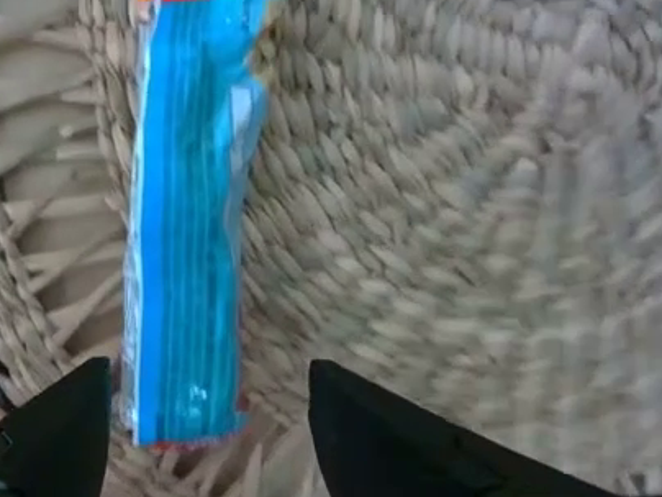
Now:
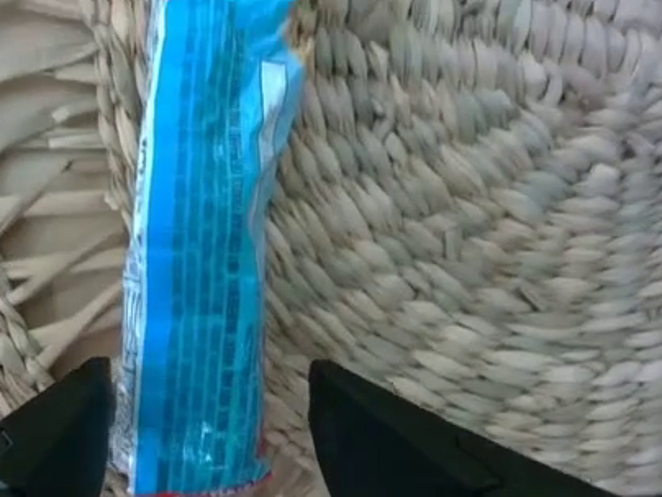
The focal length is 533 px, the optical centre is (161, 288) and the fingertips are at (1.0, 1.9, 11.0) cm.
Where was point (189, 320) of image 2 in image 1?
[177, 302]
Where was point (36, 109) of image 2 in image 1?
[45, 126]
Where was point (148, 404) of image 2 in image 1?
[146, 371]
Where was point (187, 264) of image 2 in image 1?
[174, 258]
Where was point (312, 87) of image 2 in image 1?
[277, 101]
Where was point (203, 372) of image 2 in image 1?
[190, 343]
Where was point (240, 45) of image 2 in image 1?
[212, 75]
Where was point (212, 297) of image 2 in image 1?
[195, 283]
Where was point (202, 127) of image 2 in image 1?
[182, 146]
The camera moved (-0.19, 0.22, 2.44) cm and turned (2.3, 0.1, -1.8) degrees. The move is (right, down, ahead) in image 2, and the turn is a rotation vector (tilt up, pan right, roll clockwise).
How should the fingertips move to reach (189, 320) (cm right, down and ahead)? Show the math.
Same point in image 1: (177, 302)
Lens distortion: small
Corrected for the turn = (177, 302) rotated by (-2.3, -0.1, 1.8) degrees = (175, 324)
Shift in x = 175 - 189 = -14 px
Pixels from centre = 175 - 161 = 14 px
Depth = (focal length · move right - pixels from centre · move ahead) / shift = (533 · (-0.19) - 14 · 2.44) / (-14) = (-101.27 - 34.16) / (-14) = -135.43 / (-14) = 9.7 cm
Right of the camera = (x - centre x) · depth / focal length = (189 - 161) · 9.7 / 533 = 0.5 cm
Down from the camera = (y - centre y) · depth / focal length = (320 - 288) · 9.7 / 533 = 0.6 cm
Offset = (right, down, depth) - fingertips = (0.5, 0.6, 9.7) - (1.0, 1.9, 11.0) = (-0.5, -1.3, -1.3) cm
Between the fingers? maybe
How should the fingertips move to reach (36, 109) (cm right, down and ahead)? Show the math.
Same point in image 1: (45, 126)
Lens distortion: small
Corrected for the turn = (45, 126) rotated by (-2.3, -0.1, 1.8) degrees = (50, 146)
Shift in y = 146 - 109 = 37 px
Pixels from centre = 146 - 288 = -142 px
Depth = (focal length · move down - pixels from centre · move ahead) / shift = (533 · 0.22 - (-142) · 2.44) / 37 = (117.26 - (-346.48)) / 37 = 463.74 / 37 = 12.5 cm
Right of the camera = (x - centre x) · depth / focal length = (36 - 161) · 12.5 / 533 = -2.9 cm
Down from the camera = (y - centre y) · depth / focal length = (109 - 288) · 12.5 / 533 = -4.2 cm
Offset = (right, down, depth) - fingertips = (-2.9, -4.2, 12.5) - (1.0, 1.9, 11.0) = (-3.9, -6.1, 1.5) cm
Between the fingers? no
